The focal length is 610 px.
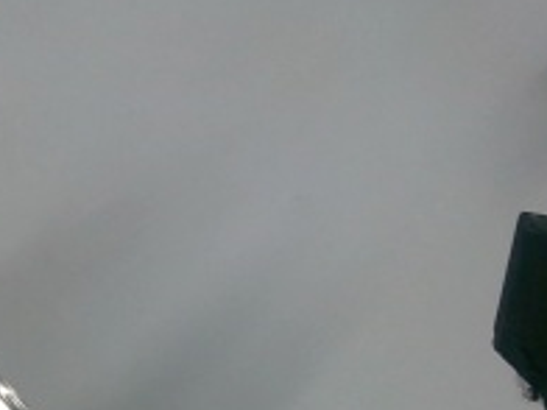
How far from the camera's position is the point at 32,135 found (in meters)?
0.277

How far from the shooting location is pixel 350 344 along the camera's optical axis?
252 millimetres

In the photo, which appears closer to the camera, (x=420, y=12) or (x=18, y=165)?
(x=18, y=165)

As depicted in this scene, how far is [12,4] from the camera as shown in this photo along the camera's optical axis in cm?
32.7

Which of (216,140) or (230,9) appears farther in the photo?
(230,9)

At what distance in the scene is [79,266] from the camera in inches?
9.58

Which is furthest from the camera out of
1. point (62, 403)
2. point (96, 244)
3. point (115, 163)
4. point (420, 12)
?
point (420, 12)

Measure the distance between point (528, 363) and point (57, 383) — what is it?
17.4 centimetres

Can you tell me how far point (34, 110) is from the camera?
0.285 meters

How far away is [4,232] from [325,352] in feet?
0.464

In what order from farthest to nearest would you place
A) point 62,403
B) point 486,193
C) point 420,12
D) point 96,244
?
point 420,12 > point 486,193 > point 96,244 > point 62,403

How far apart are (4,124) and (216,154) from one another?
4.14 inches

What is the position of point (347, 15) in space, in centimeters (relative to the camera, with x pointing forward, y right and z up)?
(37.5, 4.2, 11.3)

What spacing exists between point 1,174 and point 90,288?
73 mm

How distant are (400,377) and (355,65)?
0.579 ft

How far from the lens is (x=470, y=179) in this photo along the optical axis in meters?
0.317

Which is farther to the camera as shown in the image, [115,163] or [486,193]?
[486,193]

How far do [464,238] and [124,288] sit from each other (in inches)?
6.10

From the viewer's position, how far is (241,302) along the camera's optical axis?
0.824 feet

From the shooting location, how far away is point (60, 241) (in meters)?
0.248

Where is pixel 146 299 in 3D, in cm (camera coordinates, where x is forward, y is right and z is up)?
(24.2, -5.2, -3.9)

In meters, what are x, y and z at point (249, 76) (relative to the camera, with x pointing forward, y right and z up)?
(0.329, -0.014, 0.069)

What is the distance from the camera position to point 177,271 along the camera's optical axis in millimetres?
252
